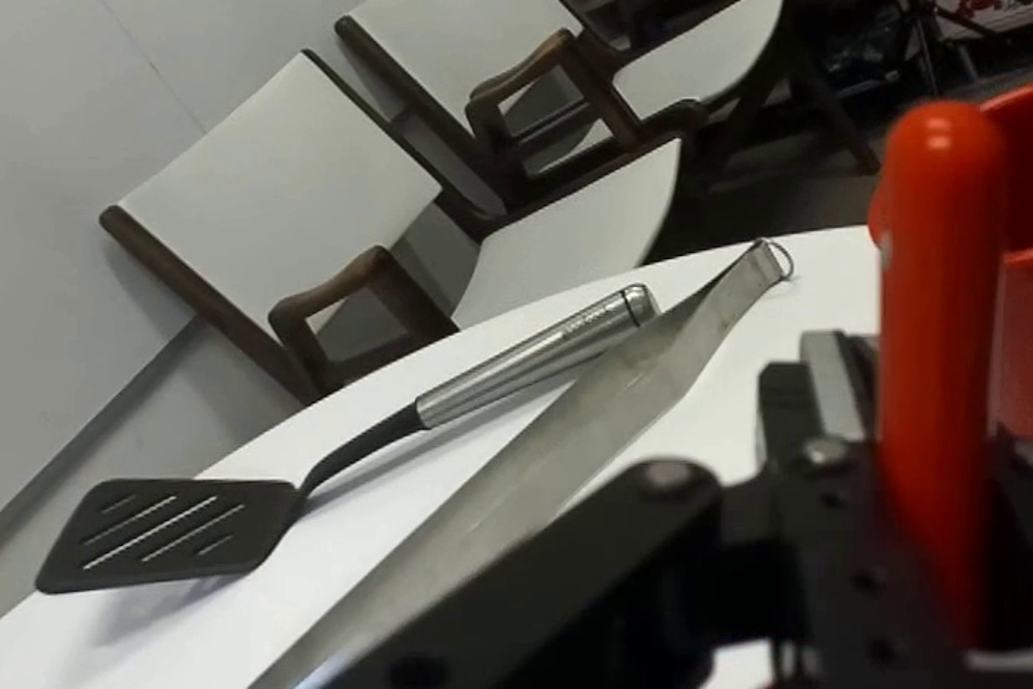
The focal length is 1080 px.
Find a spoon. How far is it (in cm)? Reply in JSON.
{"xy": [938, 355], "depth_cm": 11.4}
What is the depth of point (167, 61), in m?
1.67
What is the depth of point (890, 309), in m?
0.12
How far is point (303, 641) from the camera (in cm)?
41.9
